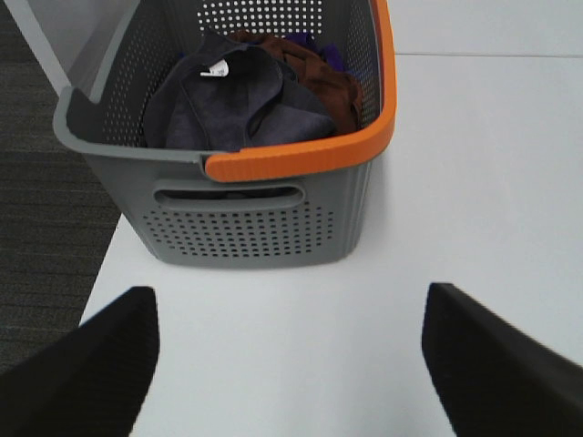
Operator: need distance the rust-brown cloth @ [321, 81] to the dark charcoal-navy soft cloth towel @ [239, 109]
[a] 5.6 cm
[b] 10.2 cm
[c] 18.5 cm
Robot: b
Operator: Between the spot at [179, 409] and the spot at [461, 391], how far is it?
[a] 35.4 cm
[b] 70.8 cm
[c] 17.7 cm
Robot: a
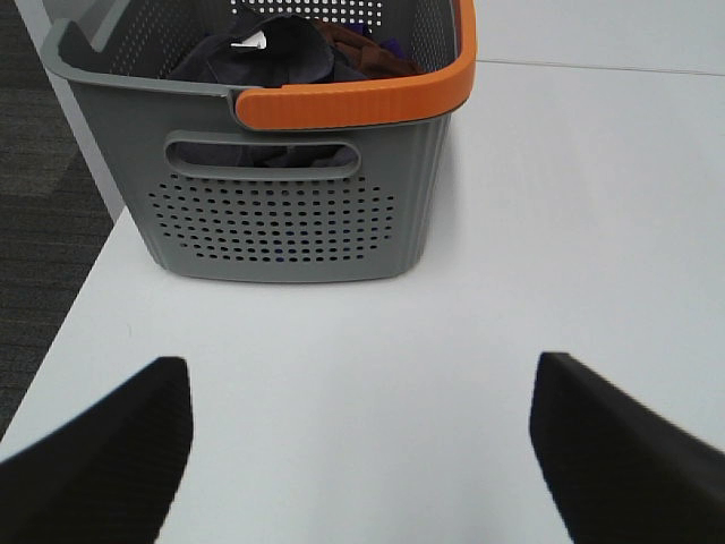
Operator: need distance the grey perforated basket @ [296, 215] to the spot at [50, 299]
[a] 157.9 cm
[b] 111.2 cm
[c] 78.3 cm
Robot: b
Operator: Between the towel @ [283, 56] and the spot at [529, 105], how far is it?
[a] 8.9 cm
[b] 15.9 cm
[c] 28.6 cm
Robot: c
